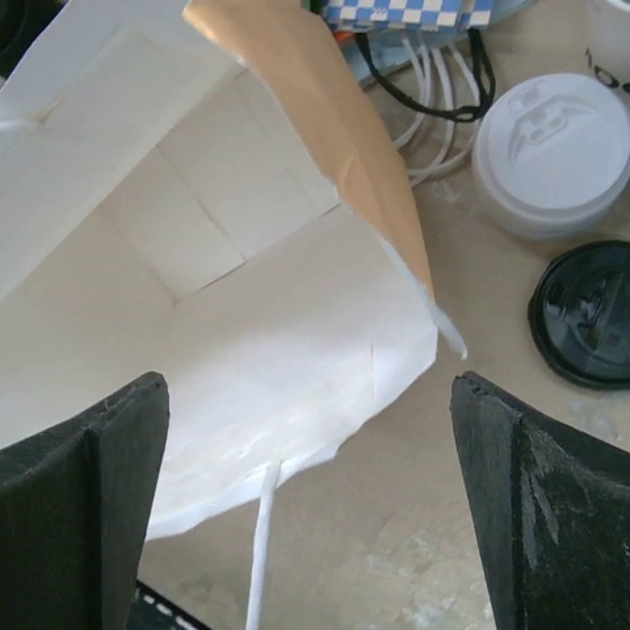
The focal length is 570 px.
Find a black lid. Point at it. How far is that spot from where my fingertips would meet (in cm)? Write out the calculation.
Where the fingertips would meet: pixel (309, 382), depth ≈ 15.0 cm
Black lid: pixel (612, 307), depth ≈ 33.1 cm
Ahead = object depth - fingertip depth = 33.1 - 15.0 = 18.1 cm
Right of the fingertips ≈ 17.5 cm
Down from the fingertips ≈ -2.5 cm
Total distance = sqrt(ahead^2 + right^2 + down^2) = sqrt(18.1^2 + 17.5^2 + (-2.5)^2) = 25.3 cm
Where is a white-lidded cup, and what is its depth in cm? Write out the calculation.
Location: (553, 160)
Edges: (530, 79), (581, 230)
Size in the image = sqrt((581 - 530)^2 + (230 - 79)^2) = 159 px
Real size ≈ 9.1 cm
Depth = focal length * real size / size in the image = 570 * 9.1 / 159 = 32.6 cm
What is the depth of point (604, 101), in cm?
31.6
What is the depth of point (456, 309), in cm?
38.2
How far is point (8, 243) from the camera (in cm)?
21.4
